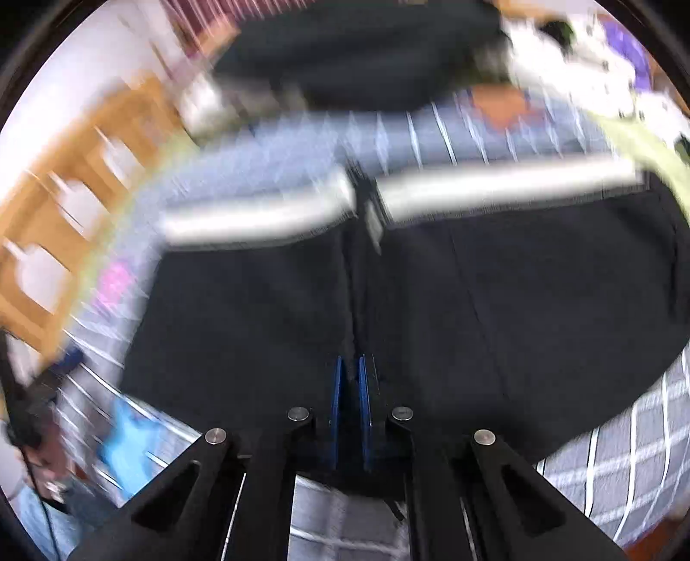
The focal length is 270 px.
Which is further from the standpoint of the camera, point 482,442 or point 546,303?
point 546,303

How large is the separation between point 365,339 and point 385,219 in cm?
11.0

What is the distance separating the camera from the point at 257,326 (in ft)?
0.646

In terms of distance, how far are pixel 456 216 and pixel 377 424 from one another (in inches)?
7.35

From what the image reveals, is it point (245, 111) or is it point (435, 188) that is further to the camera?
point (245, 111)

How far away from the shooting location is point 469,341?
0.156 meters

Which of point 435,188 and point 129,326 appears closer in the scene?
point 435,188

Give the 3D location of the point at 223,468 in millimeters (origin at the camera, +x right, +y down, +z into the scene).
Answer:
(-34, 47, 55)

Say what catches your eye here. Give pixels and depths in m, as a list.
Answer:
- pants [475,302]: 0.168 m
- waistband [496,186]: 0.207 m

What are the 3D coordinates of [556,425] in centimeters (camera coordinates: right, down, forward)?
(12.6, 8.0, 11.0)

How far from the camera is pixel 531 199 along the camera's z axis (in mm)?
189

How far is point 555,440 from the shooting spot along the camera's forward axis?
0.106m

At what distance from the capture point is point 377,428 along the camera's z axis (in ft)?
0.254

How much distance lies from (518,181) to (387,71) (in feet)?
0.838

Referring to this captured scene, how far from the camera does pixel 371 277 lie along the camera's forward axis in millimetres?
195

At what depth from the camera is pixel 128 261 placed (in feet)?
1.263

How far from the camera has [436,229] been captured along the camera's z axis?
0.674 feet

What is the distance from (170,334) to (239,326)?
89mm
